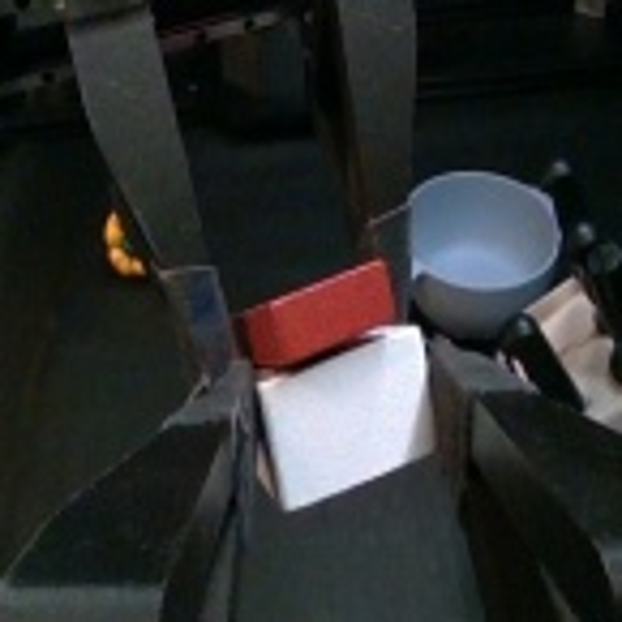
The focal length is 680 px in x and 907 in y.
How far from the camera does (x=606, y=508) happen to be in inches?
3.23

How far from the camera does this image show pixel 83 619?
0.234ft

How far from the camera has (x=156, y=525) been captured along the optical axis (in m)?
0.084

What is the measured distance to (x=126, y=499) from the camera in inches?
3.54

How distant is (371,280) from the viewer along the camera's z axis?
5.13 inches

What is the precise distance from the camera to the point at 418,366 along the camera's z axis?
138 millimetres
